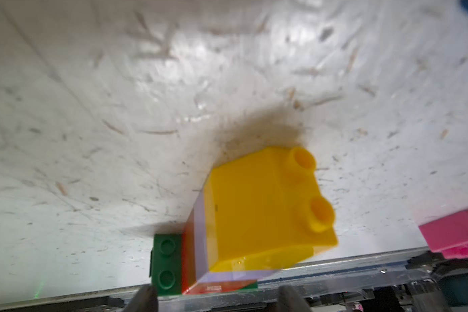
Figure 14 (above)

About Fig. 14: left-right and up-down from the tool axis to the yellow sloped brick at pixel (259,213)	Right by 1.3 centimeters, up by 4.6 centimeters.
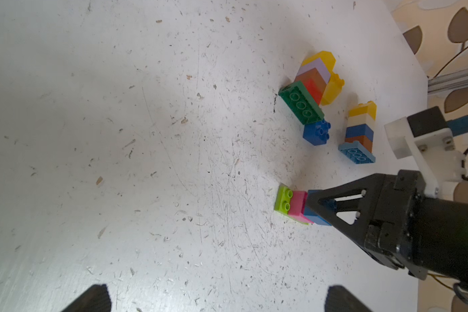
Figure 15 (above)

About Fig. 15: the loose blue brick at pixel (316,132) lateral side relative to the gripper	Right.
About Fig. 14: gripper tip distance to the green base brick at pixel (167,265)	4.3 centimeters.
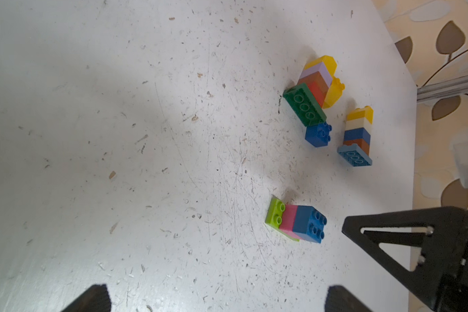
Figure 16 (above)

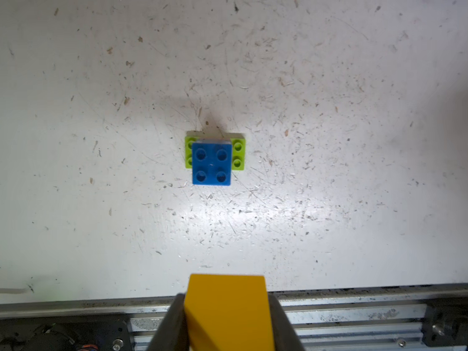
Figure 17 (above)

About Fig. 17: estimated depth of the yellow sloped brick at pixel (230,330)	6.7 centimeters.
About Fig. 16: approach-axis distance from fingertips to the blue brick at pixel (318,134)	25.2 centimeters.
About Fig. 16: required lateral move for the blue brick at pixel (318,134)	Right.
